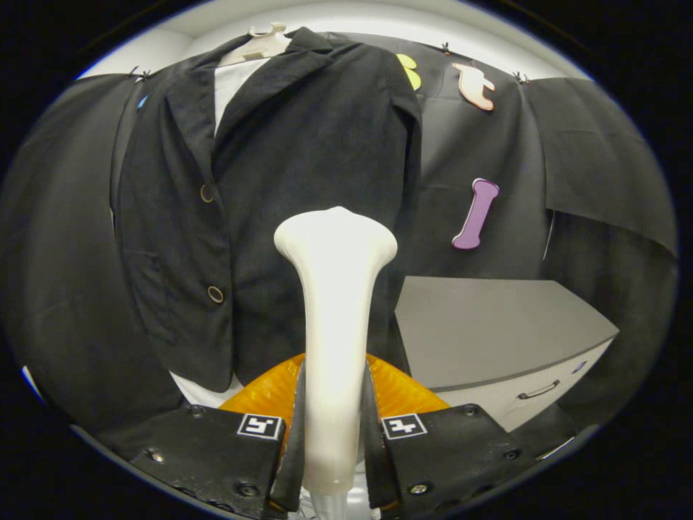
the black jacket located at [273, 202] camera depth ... 0.223 metres.
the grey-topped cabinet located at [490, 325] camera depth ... 0.298 metres.
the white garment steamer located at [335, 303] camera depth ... 0.126 metres.
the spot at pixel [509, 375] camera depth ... 0.188 metres.
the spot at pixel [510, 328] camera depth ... 0.282 metres.
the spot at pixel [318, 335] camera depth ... 0.120 metres.
